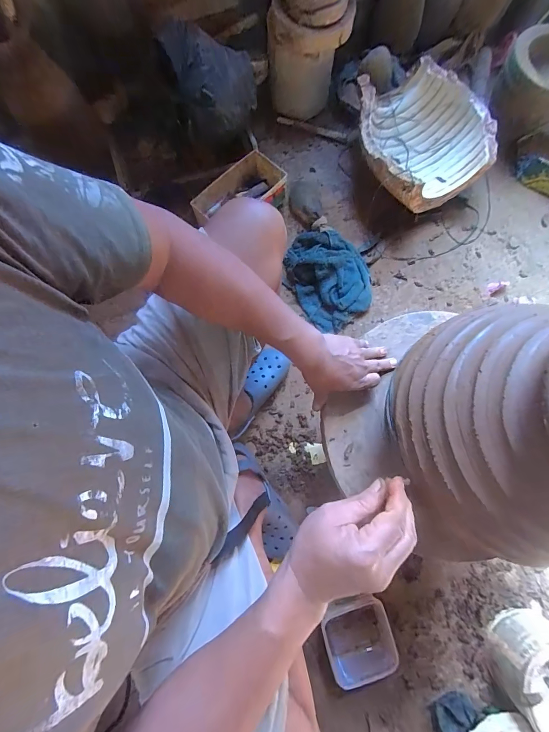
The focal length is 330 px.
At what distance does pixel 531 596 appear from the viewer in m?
0.718

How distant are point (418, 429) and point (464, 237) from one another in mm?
790

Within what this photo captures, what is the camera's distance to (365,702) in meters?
0.681

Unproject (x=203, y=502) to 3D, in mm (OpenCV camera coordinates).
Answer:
(-77, 148, 355)

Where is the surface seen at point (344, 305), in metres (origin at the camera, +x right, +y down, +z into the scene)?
(0.177, -0.154, 0.829)

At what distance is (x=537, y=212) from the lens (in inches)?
36.31

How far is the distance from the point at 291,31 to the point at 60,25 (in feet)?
1.777

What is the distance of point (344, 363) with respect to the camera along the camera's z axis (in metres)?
0.476

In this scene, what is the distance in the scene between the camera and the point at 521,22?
3.095 ft

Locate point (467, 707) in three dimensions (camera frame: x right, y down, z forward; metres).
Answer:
(0.392, 0.693, 0.664)

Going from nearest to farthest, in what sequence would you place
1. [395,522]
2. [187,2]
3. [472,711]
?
[395,522]
[472,711]
[187,2]

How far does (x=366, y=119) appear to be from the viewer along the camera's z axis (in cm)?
79.5

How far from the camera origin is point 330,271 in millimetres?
819

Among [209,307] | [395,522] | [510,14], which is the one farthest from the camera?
[510,14]

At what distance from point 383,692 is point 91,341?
0.909 meters

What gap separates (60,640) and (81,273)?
22.9 centimetres

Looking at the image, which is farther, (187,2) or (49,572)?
(187,2)

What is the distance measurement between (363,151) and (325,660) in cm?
118.3

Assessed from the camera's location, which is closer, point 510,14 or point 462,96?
point 462,96

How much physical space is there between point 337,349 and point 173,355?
0.795 feet

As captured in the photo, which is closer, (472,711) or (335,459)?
(335,459)

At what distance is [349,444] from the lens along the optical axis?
0.535 metres

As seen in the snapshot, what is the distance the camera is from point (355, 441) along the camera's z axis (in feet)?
1.757
